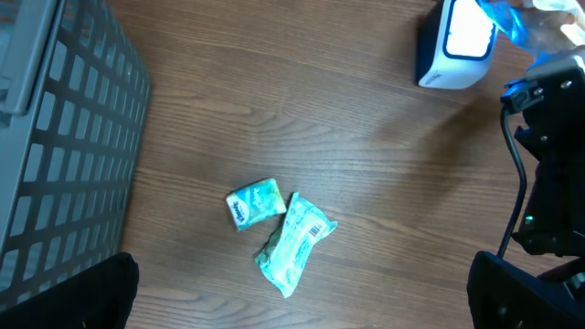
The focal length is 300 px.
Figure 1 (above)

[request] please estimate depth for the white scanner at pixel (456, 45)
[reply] 0.417 metres from the camera.
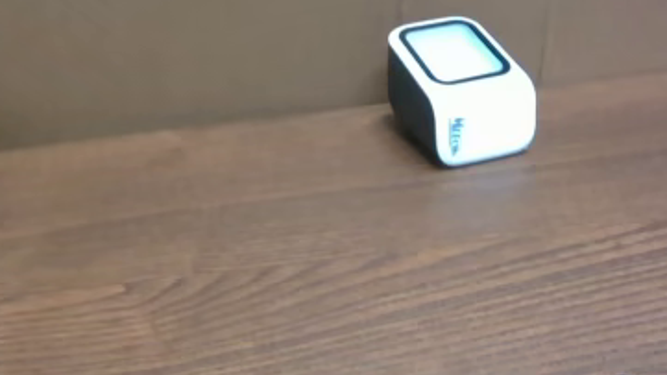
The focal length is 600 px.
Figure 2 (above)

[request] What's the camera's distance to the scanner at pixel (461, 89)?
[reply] Estimated at 0.497 metres.
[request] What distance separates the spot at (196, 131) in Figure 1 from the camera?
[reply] About 0.442 metres.
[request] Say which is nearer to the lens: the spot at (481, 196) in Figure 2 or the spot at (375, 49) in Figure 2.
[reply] Going with the spot at (481, 196) in Figure 2.
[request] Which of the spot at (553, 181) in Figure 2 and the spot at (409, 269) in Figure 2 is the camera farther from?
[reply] The spot at (553, 181) in Figure 2 is further away.
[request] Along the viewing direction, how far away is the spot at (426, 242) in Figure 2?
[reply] It's about 0.424 metres away.
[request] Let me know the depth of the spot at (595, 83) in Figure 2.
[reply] I'd say 0.657 metres.
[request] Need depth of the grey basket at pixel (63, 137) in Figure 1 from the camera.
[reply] Maybe 0.226 metres.
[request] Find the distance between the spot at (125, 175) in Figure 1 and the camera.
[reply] I'd say 0.377 metres.
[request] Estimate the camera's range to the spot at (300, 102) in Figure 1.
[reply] About 0.461 metres.
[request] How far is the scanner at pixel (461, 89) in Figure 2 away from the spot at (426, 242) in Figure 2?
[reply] Somewhere around 0.141 metres.
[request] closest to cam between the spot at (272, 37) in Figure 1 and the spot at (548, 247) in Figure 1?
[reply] the spot at (548, 247) in Figure 1
